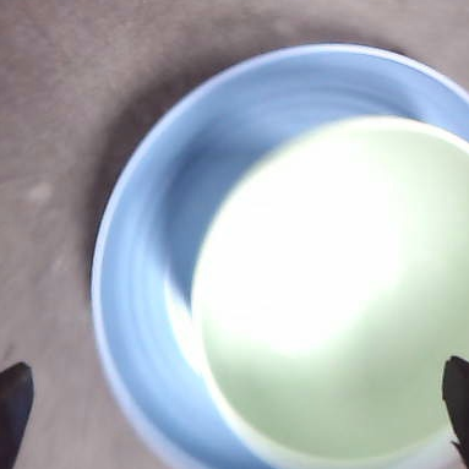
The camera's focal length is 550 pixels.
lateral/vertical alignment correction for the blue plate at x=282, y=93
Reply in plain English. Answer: Pointing the fingers straight at the blue plate calls for a shift of 1 inch right and 2 inches up.
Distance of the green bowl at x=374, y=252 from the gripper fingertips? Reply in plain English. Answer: Measured at the fingertips, my distance to the green bowl is 6 inches.
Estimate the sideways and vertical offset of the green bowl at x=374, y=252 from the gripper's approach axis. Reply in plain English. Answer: Aligning the claw with the green bowl at x=374, y=252 in the gripper frame takes 2 inches right and 1 inch down.
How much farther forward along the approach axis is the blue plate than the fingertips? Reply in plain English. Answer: To be level with the blue plate, the gripper must still advance 5 inches.
